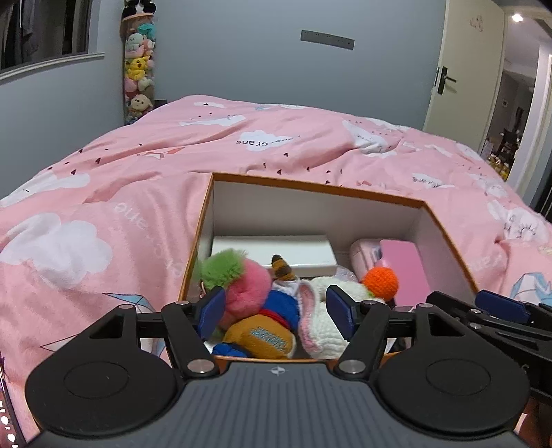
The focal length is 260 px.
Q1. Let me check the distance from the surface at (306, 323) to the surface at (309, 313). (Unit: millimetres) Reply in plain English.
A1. A string stretched from the surface at (306, 323) to the surface at (309, 313) would measure 12 mm.

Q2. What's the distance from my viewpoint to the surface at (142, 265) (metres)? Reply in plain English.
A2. The distance between the lens and the surface at (142, 265) is 0.235 m.

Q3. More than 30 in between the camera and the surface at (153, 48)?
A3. yes

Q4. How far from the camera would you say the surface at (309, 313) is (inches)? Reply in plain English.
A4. The camera is separated from the surface at (309, 313) by 8.5 in.

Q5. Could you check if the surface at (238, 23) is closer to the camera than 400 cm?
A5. yes

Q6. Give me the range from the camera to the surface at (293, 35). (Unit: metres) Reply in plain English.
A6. In camera coordinates, the surface at (293, 35) has a depth of 1.587 m.

